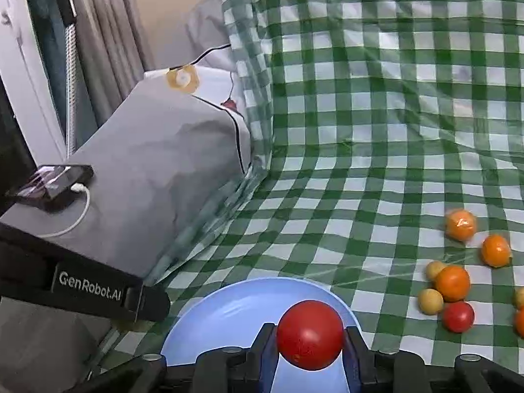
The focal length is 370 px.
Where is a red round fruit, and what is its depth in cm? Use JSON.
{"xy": [310, 330], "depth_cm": 13.0}
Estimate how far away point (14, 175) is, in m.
1.230
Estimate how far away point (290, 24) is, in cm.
56.8
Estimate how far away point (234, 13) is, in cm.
55.7
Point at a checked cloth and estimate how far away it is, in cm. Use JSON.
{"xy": [520, 76], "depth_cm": 48.6}
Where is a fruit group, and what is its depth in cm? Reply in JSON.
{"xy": [452, 281], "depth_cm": 36.2}
